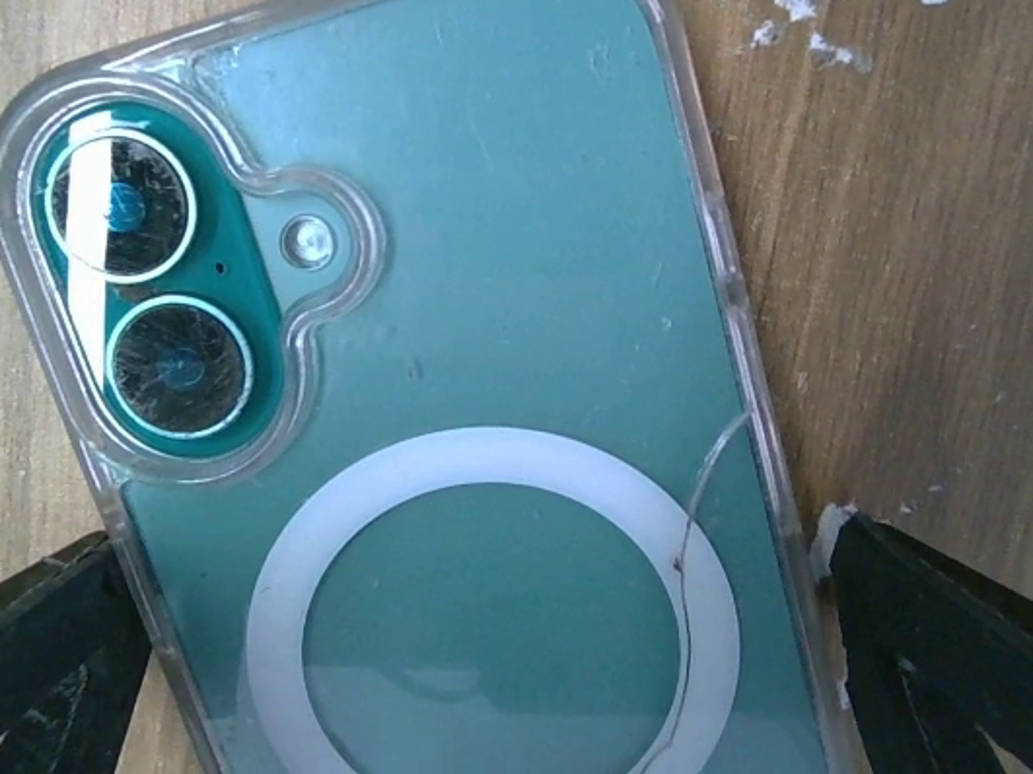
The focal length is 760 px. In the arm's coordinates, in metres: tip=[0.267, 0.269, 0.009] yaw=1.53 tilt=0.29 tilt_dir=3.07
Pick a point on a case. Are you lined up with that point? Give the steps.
Case: at (409, 386)
Where the gripper would land: (491, 571)
Error right in the picture ≈ -0.009 m
Error up in the picture ≈ 0.025 m
Picture right, in the arm's axes = (cos(yaw), sin(yaw)) = (cos(1.53), sin(1.53)) = (0.041, 0.999)
Picture up, in the arm's axes = (-sin(yaw), cos(yaw)) = (-0.999, 0.041)
Move = error right · picture right + error up · picture up = -0.009 · (0.041, 0.999) + 0.025 · (-0.999, 0.041) = (-0.025, -0.008) m
Goal = tip + move = (0.267, 0.269) + (-0.025, -0.008) = (0.242, 0.261) m
Length of the move = √((-0.025)² + (-0.008)²) = 0.026 m
Lined up (within 0.02 m)? 0.026 ≥ 0.02, so no
